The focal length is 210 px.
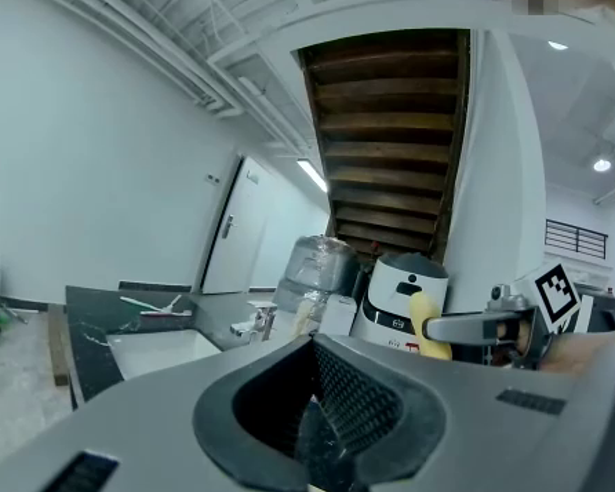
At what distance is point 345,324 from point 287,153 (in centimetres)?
279.5

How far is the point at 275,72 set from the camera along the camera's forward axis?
1.491 metres

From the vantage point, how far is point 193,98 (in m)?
1.844

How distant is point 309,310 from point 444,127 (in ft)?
5.444

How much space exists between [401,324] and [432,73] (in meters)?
1.798

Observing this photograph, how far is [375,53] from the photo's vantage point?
1134 mm

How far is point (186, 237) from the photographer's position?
2.352 m

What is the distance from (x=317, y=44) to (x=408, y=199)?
168.0 centimetres

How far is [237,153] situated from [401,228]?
238.6 cm

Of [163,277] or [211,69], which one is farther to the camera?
[163,277]

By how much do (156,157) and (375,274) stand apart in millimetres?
2383

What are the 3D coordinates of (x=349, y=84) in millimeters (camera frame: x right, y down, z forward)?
(356, -1350, 1448)

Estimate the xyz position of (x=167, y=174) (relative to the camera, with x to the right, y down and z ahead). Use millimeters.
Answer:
(-1536, -773, 1950)

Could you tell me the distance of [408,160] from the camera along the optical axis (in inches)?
63.98

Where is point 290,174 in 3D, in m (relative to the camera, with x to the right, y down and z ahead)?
(-0.331, -1.376, 3.834)

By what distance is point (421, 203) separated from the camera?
1.945m

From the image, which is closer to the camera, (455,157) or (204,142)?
(455,157)

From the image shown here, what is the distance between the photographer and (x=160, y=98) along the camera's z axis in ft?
5.245

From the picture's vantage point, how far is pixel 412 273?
1.286m

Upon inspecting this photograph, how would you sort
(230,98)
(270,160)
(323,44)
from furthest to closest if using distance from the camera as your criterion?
(270,160) > (230,98) > (323,44)

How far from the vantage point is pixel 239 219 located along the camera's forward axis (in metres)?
2.910

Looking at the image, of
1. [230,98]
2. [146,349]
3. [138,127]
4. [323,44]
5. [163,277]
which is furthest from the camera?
[163,277]

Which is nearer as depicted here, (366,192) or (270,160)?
(366,192)
